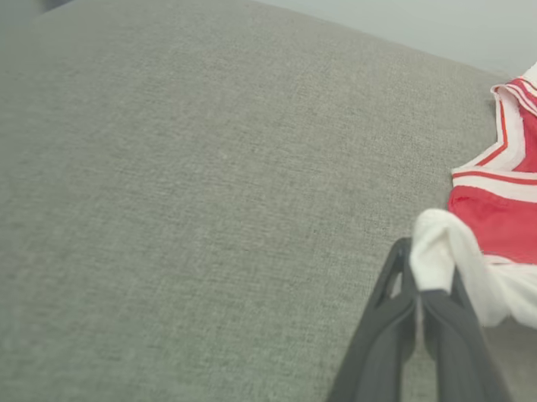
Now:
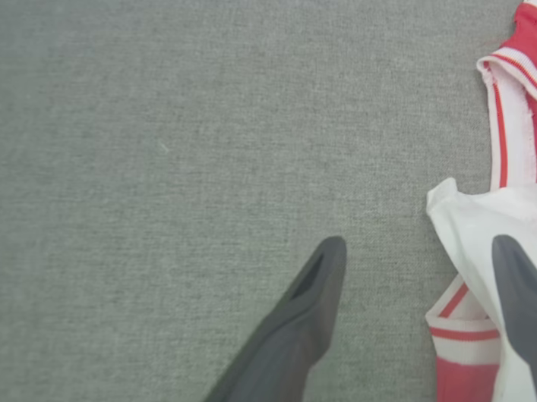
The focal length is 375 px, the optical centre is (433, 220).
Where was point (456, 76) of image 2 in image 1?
[461, 156]
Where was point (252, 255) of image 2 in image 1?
[276, 241]
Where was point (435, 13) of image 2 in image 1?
[449, 116]
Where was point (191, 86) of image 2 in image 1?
[256, 122]
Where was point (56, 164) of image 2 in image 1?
[130, 147]
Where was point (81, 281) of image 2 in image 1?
[121, 231]
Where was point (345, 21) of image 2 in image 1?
[381, 108]
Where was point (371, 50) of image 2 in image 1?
[398, 128]
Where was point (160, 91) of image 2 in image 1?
[230, 120]
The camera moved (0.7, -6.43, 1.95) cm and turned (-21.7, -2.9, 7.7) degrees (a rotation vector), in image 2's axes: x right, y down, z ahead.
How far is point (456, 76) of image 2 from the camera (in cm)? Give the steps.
Match in image 1: (461, 156)
Lens distortion: small
Without the rotation = (461, 156) rotated by (21.7, 2.9, -7.7) degrees = (465, -15)
Disparity in y = -15 - 76 = -91 px
Pixels from centre = -15 - 220 = -235 px
Depth = (focal length * move down - pixels from centre * move ahead) / disparity = (375 * (-6.43) - (-235) * 1.95) / (-91) = (-2411.25 - (-458.25)) / (-91) = -1953 / (-91) = 21.5 cm
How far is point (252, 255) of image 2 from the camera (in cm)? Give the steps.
Match in image 1: (276, 241)
Lens distortion: small
Without the rotation = (276, 241) rotated by (21.7, 2.9, -7.7) degrees = (287, 117)
Disparity in y = 117 - 255 = -138 px
Pixels from centre = 117 - 220 = -103 px
Depth = (focal length * move down - pixels from centre * move ahead) / disparity = (375 * (-6.43) - (-103) * 1.95) / (-138) = (-2411.25 - (-200.85)) / (-138) = -2210.4 / (-138) = 16.0 cm
